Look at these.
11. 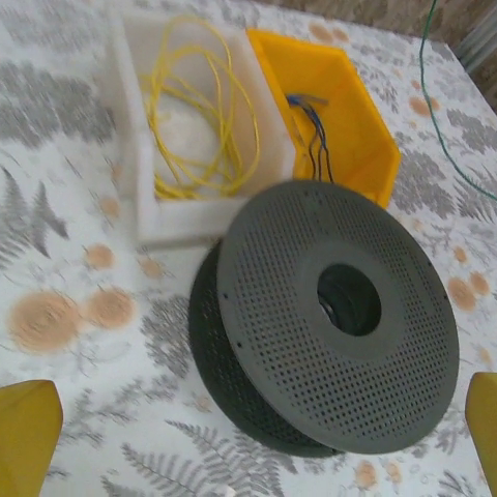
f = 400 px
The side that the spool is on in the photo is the right.
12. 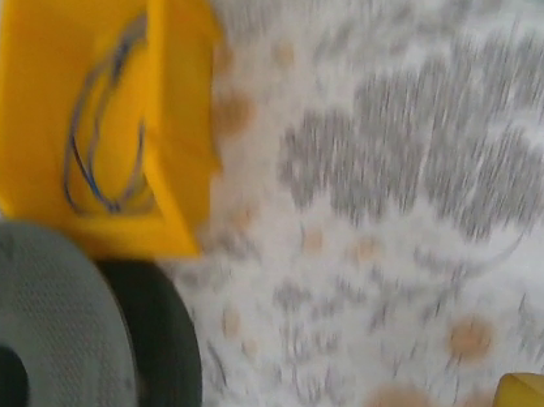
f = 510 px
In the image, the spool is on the left.
